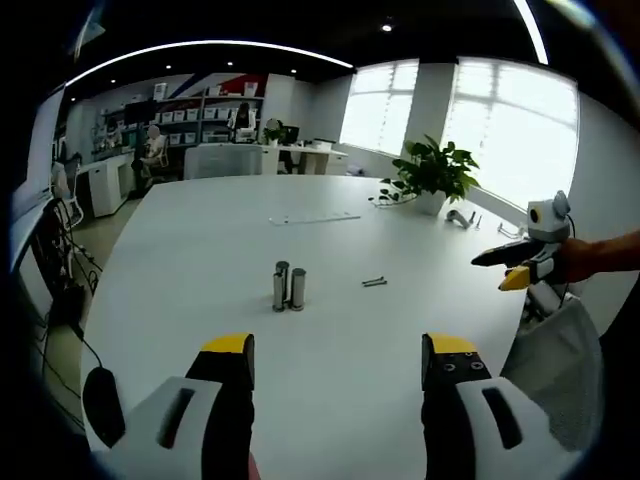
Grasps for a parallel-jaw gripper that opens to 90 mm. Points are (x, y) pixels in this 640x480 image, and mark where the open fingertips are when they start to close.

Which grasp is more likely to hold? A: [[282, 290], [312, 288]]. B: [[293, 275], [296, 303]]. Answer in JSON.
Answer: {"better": "A", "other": "blocked"}

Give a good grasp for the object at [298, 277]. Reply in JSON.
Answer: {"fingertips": [[287, 287], [307, 290]]}

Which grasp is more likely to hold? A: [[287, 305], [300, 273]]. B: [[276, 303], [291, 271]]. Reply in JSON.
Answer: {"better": "B", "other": "slips"}

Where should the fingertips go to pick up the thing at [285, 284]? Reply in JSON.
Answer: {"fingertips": [[261, 294], [296, 275]]}

